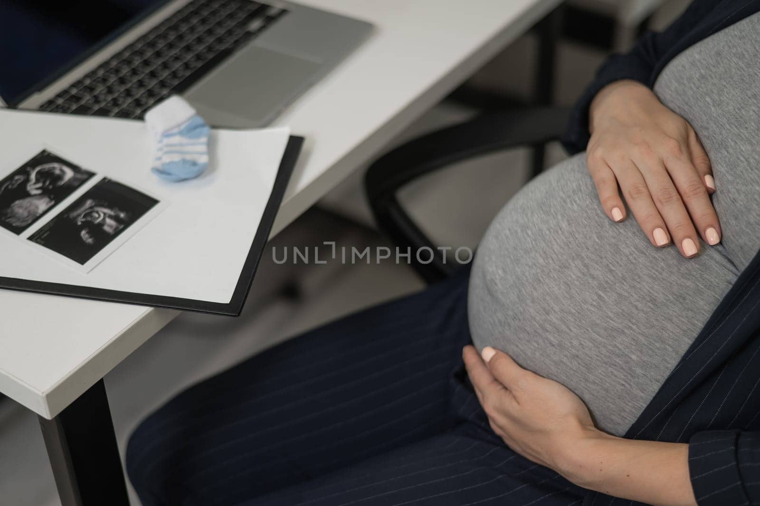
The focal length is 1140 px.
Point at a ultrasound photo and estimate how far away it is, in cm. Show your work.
Location: (94, 220)
Opposite edges: (44, 246), (143, 193)
Size in pixels = sqrt((143 - 44)^2 + (246 - 193)^2) = 112 px
True size: about 8.7 cm
Distance = focal length * true size / size in pixels = 1140 * 8.7 / 112 = 88.6 cm
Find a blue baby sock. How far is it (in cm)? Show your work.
Location: (178, 140)
Opposite edges: (170, 96), (185, 178)
Size in pixels = sqrt((185 - 170)^2 + (178 - 96)^2) = 83 px
True size: about 6.8 cm
Distance = focal length * true size / size in pixels = 1140 * 6.8 / 83 = 93.4 cm
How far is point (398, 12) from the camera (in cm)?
110.9
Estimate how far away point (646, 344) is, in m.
0.875
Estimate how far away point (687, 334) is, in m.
0.873
